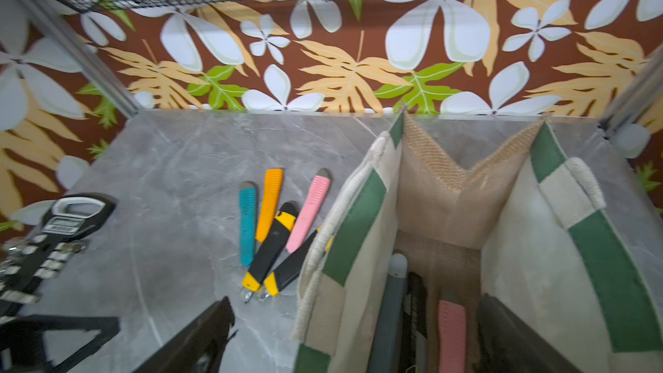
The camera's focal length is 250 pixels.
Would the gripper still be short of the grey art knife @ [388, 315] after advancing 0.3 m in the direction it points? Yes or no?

No.

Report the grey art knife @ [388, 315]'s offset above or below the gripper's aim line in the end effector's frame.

Down: 0.220 m.

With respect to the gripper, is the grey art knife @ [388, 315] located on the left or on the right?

Right.

